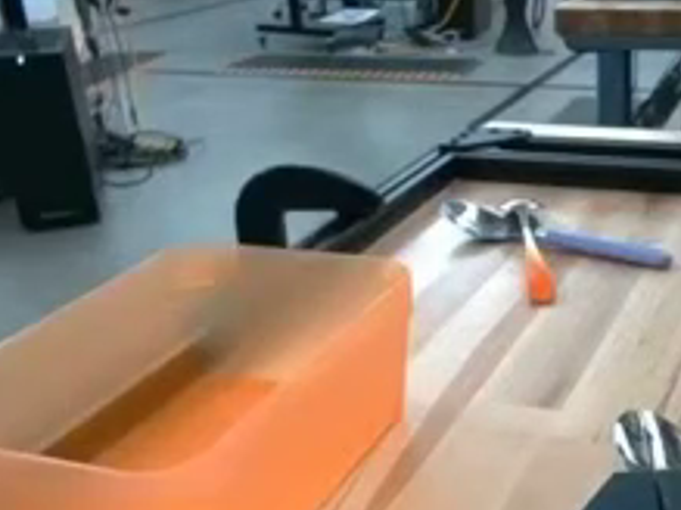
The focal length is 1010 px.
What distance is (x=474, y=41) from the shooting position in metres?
5.554

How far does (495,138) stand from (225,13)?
5402 millimetres

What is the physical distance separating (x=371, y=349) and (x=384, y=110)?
422.5cm

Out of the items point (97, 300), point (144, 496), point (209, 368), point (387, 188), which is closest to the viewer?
point (144, 496)

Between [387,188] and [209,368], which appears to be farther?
[387,188]

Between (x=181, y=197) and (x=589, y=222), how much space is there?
126.50 inches

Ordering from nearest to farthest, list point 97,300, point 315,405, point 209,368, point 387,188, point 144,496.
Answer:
point 144,496, point 315,405, point 97,300, point 209,368, point 387,188

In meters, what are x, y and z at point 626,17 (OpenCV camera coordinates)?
(0.485, -0.408, 1.693)

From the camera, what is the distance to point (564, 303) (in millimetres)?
565

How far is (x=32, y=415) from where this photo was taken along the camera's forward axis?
43.4 cm

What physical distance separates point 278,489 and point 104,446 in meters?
0.123

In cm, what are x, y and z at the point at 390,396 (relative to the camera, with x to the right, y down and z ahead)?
(2.3, 6.2, 44.9)

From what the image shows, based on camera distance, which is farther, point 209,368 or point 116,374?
point 209,368

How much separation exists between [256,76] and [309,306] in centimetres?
507.6

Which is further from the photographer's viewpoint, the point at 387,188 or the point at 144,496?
the point at 387,188

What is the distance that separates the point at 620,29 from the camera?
1703 mm

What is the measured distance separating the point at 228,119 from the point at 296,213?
4048mm

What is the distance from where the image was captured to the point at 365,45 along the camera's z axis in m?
5.746

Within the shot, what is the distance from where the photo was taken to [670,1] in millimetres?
1705

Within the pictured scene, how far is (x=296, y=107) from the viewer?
188.69 inches

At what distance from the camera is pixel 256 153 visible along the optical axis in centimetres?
419.5

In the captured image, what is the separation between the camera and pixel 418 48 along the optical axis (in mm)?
5628

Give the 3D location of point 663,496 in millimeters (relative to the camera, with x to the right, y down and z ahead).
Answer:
(31, 23, 92)
